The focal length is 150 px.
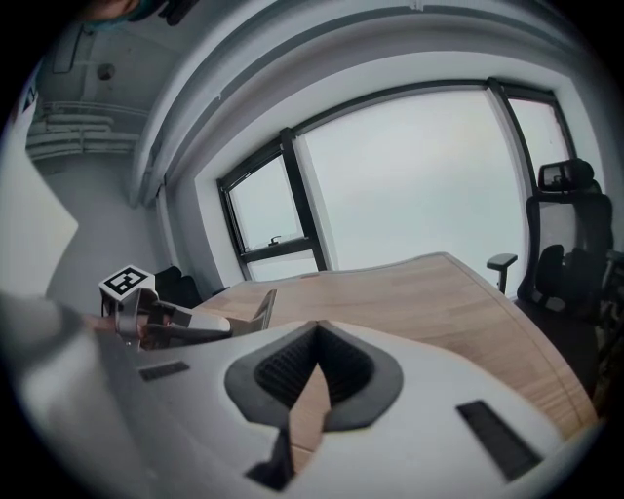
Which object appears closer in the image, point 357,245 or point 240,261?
point 357,245

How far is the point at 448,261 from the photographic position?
0.461 metres

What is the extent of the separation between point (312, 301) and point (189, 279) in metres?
1.375

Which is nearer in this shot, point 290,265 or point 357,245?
point 357,245

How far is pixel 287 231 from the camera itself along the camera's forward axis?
1.257 metres

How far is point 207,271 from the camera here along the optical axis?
131.8 cm

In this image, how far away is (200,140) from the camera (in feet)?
3.046

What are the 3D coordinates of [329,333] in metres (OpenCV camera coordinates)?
(0.009, 0.057, 0.089)

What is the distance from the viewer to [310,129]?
95.3 cm

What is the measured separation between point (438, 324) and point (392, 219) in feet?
2.631

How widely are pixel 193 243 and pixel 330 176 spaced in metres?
1.530

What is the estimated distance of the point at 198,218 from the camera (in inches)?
46.65

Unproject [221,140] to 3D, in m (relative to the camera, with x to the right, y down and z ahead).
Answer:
(-0.725, -0.833, 0.877)

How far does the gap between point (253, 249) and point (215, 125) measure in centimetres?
117.7

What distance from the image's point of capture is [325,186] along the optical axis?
104.0 centimetres

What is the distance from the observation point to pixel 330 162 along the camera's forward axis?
98.0 centimetres

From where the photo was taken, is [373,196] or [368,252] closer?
[373,196]

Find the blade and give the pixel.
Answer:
(261, 310)
